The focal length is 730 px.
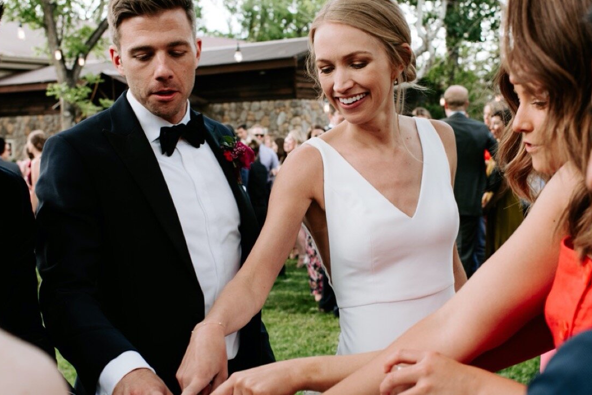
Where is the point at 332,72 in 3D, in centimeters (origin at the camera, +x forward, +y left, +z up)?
(311, -15, 52)

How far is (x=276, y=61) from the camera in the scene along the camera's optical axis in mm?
19049

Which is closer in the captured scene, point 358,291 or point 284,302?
point 358,291

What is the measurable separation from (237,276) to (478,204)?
16.8ft

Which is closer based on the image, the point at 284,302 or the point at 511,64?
the point at 511,64

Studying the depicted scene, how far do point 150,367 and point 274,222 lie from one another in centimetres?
79

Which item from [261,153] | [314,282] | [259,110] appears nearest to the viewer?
[314,282]

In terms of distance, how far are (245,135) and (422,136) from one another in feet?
33.1

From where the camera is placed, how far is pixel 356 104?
311cm

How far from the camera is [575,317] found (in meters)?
1.66

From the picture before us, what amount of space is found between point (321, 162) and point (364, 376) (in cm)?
142

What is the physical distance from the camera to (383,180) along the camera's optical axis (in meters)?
3.26

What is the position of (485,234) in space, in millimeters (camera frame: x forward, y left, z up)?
(8696, -2276, -445)

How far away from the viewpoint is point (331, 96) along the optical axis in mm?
3134

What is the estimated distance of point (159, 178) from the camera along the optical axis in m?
2.83

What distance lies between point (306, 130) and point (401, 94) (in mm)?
15718

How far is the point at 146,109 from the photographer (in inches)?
120

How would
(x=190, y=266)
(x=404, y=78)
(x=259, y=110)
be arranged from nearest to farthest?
(x=190, y=266) < (x=404, y=78) < (x=259, y=110)

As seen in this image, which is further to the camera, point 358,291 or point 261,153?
point 261,153

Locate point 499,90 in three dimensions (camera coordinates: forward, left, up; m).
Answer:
(2.27, -0.63, 0.33)

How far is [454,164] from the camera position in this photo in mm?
3534

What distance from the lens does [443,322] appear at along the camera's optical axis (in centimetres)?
203

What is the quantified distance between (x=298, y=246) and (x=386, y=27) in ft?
26.7
